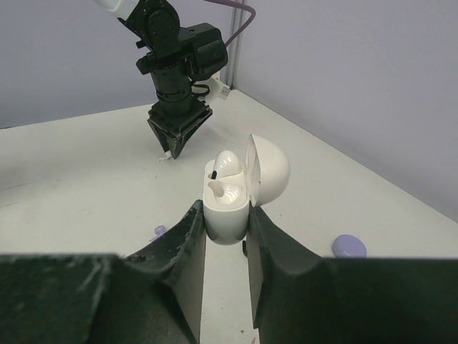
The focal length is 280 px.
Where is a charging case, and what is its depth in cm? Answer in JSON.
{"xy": [262, 179], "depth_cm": 11.2}
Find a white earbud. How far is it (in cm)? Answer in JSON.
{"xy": [227, 165], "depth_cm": 13.3}
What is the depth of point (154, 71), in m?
0.405
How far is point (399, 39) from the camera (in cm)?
53.2
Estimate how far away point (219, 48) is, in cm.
42.0
